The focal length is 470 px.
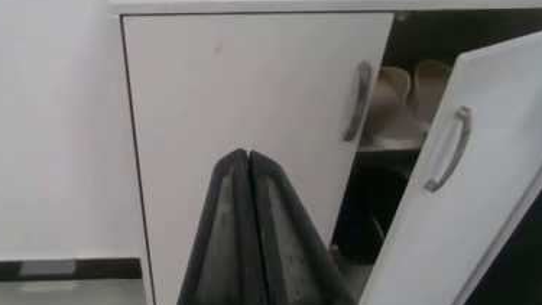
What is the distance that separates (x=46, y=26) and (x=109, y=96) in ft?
0.477

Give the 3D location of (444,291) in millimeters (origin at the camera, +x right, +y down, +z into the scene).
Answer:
(286, 233, 812)

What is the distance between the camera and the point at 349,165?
0.605m

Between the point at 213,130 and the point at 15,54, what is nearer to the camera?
the point at 213,130

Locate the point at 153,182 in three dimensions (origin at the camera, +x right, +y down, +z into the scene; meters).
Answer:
(-0.144, 0.037, 0.562)

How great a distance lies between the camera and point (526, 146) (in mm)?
637

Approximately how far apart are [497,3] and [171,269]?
513mm

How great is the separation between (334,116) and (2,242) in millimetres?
775

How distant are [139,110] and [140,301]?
65.8cm

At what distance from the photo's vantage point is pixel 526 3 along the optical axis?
513mm

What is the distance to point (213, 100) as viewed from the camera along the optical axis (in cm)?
50.8

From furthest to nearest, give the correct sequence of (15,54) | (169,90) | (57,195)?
(57,195), (15,54), (169,90)

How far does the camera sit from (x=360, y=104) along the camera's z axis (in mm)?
542

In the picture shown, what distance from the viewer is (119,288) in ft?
3.364

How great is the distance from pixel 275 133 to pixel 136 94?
0.540 ft

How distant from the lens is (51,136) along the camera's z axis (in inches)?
31.30

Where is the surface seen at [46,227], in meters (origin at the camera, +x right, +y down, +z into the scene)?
(-0.468, 0.156, 0.925)

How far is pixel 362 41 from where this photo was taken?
1.647 feet

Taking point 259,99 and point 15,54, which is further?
point 15,54

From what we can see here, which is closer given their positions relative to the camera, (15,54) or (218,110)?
(218,110)

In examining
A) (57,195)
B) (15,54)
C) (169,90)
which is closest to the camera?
(169,90)

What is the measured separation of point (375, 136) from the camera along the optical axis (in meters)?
0.641

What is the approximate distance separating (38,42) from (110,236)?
45.1 cm
